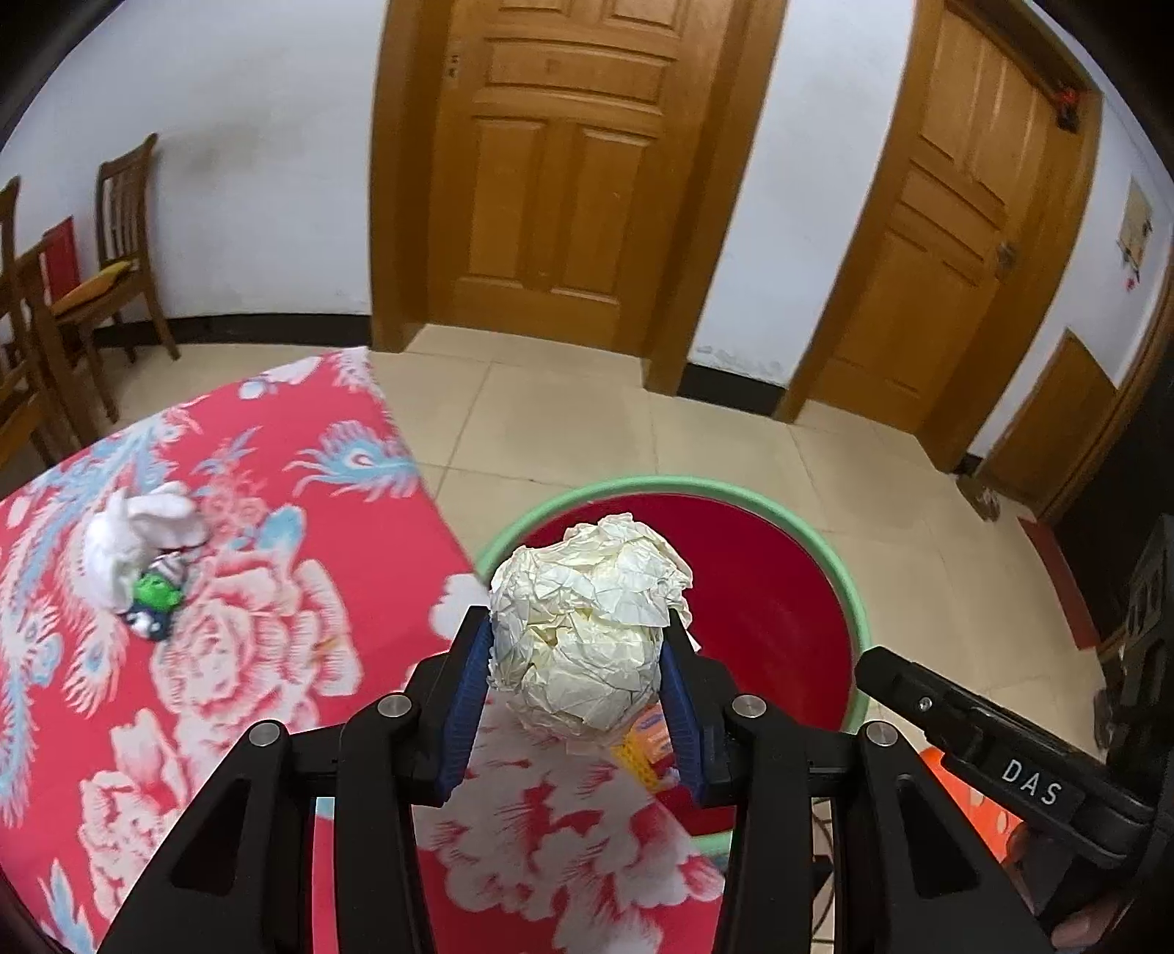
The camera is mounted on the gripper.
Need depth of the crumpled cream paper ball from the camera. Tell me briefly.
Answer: 9.7 cm from the camera.
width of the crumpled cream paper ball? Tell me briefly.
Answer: My estimate is 4.0 cm.
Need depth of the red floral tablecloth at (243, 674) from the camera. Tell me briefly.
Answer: Estimated at 14.8 cm.
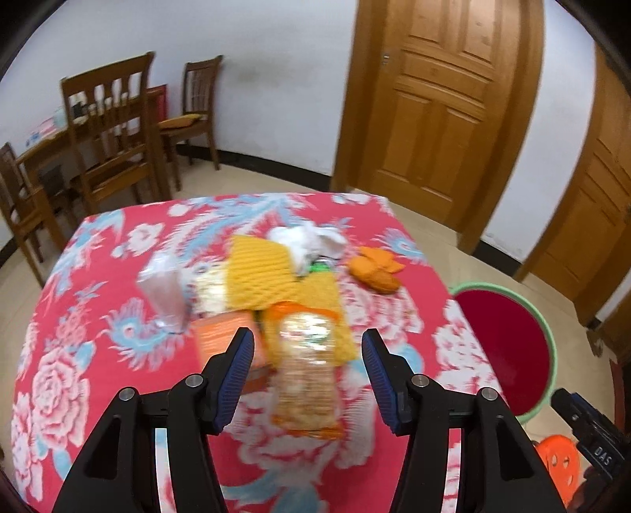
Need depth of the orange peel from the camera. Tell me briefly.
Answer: 24.6 cm from the camera.
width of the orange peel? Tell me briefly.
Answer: My estimate is 5.9 cm.
